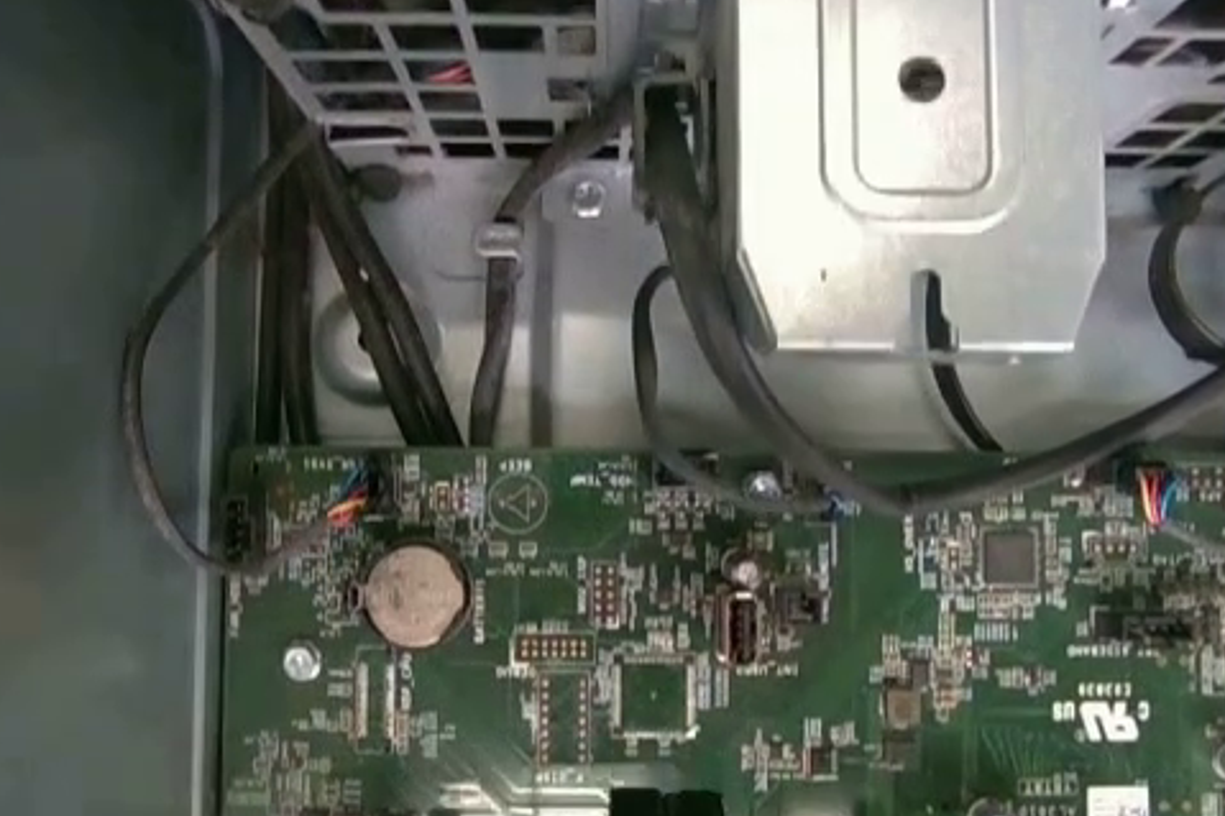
teleop here, will the coin battery at (413, 592) fit between the pads at 1.6 inches open? Answer: Yes.
What's the depth of the coin battery at (413, 592) in this frame in inches? Roughly is fine. Say it as you would aloud. Answer: Eight inches.
The silver drive cage at (921, 72) is how far from the camera in inches? Roughly is fine. Say it as you would aloud. Answer: Five inches.
